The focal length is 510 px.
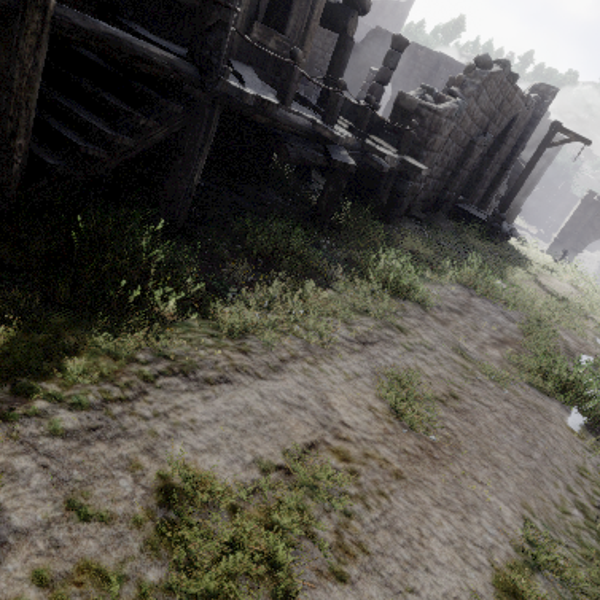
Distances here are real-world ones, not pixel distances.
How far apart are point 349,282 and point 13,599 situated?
707 cm

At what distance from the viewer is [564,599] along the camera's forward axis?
12.8 ft

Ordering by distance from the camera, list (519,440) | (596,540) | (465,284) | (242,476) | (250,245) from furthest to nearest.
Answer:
(465,284)
(250,245)
(519,440)
(596,540)
(242,476)

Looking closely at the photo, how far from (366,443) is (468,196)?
2204 centimetres

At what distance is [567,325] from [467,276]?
3291 mm

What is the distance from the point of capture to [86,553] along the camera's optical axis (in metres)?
2.62

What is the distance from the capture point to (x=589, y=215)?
3702 cm

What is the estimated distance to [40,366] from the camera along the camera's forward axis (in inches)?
147

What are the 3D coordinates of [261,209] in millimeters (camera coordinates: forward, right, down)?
(10601, -785, -1781)

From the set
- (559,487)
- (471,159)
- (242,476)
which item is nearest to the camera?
(242,476)

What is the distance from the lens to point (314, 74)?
3357 centimetres

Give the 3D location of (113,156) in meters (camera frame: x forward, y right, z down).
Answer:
(6.17, -2.19, -1.64)

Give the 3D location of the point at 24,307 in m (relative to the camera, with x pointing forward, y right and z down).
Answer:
(4.54, -2.46, 0.09)

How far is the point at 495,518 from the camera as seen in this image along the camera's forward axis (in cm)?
439

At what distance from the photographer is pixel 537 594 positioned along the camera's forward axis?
146 inches

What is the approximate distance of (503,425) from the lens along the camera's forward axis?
6.18 m

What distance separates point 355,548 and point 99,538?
5.59 ft

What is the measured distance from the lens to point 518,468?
541 cm

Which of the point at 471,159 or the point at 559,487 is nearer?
the point at 559,487

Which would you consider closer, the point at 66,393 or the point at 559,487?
the point at 66,393

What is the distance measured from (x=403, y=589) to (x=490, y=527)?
4.55 feet

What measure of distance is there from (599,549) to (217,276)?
5355 millimetres
